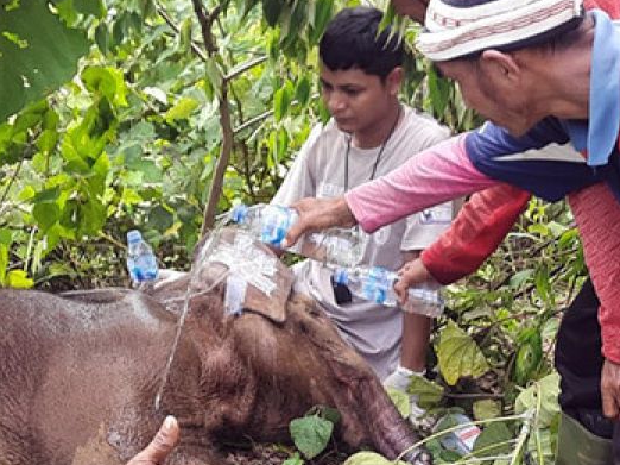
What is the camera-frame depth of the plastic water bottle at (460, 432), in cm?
412.5
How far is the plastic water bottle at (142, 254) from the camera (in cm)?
448.4
